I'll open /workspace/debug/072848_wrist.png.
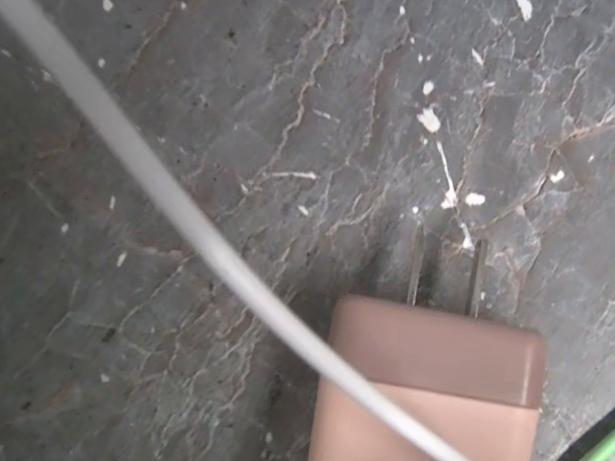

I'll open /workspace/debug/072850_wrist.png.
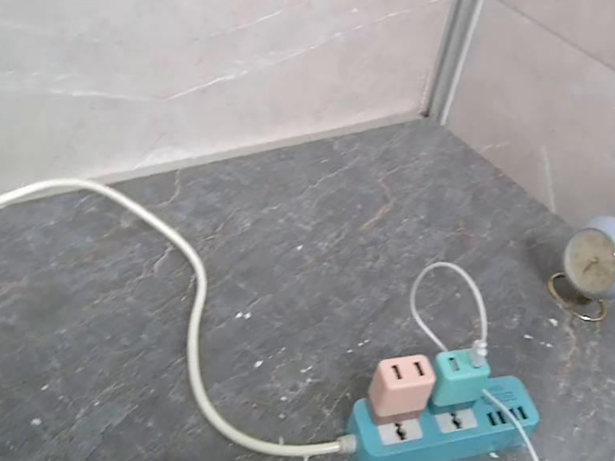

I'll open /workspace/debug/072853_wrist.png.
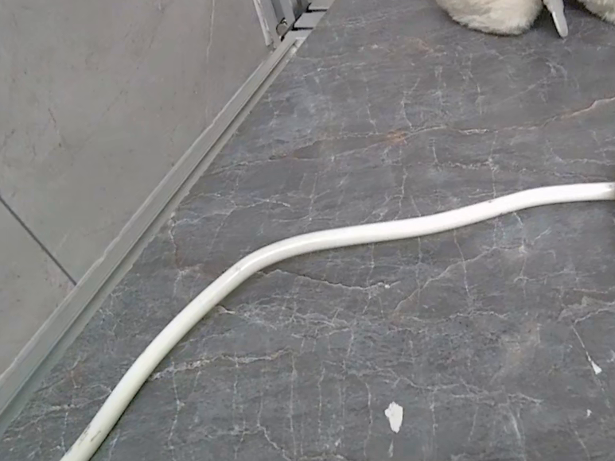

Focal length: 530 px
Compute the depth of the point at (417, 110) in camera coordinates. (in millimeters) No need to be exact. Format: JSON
{"result_mm": 306}
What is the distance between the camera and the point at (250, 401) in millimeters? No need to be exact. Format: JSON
{"result_mm": 201}
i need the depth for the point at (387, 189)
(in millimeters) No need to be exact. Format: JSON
{"result_mm": 264}
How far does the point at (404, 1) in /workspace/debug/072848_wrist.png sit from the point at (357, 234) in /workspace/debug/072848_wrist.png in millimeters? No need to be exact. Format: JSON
{"result_mm": 54}
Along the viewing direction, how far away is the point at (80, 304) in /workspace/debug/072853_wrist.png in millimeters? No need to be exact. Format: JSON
{"result_mm": 352}
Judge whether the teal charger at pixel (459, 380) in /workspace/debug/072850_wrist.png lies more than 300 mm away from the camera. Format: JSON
{"result": true}
